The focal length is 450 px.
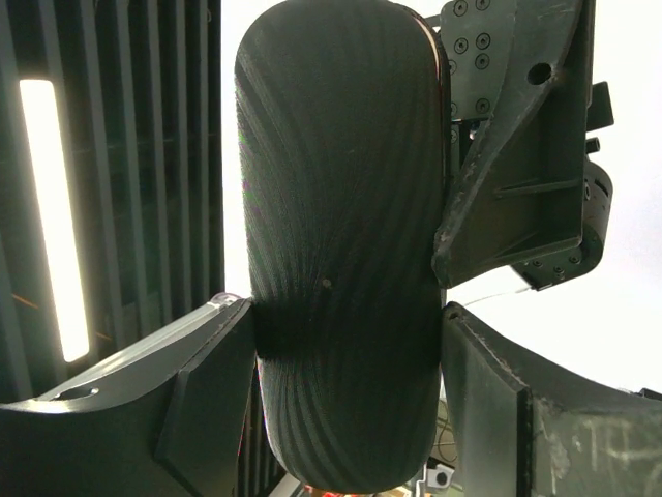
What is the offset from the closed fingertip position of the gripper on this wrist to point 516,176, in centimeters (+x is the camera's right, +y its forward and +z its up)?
(5.9, 0.2, 4.5)

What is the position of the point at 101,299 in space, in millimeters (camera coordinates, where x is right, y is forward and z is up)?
(-1584, 3175, -357)

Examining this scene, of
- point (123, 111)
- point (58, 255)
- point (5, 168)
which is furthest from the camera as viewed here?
point (123, 111)

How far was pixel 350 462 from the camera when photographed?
0.141 meters

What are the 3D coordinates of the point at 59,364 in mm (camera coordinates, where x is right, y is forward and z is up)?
(-1755, 2966, -756)

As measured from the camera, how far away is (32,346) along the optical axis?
9.348 ft

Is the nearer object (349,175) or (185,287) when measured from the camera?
(349,175)

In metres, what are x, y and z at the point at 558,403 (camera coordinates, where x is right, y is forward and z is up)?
(0.033, 0.062, -0.022)

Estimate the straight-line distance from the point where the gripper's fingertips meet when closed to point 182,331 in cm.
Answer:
89.9

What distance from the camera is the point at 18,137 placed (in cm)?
264.2

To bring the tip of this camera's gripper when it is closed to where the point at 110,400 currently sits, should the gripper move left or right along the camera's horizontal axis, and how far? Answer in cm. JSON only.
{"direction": "left", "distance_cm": 3.7}

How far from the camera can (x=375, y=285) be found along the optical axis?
0.130 m

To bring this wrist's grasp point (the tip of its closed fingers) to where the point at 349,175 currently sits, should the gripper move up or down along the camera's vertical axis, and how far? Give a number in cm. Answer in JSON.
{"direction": "up", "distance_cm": 4.0}

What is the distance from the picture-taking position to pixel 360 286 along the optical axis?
13.0 centimetres

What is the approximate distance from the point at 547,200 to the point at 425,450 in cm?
10.1

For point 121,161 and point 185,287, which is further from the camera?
point 185,287

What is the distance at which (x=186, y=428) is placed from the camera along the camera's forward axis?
0.084m

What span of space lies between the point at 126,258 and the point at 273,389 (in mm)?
3497

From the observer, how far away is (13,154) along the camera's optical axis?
8.647 feet

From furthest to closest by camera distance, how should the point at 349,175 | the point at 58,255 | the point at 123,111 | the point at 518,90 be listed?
1. the point at 123,111
2. the point at 58,255
3. the point at 518,90
4. the point at 349,175

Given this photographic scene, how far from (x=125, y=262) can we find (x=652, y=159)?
3.346m

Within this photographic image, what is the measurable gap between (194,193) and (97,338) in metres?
1.298

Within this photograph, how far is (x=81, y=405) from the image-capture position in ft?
0.199

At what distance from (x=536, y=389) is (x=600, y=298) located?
2.392ft

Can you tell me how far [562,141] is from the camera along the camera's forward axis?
15.8cm

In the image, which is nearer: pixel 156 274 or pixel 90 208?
pixel 90 208

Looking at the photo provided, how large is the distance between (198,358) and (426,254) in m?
0.070
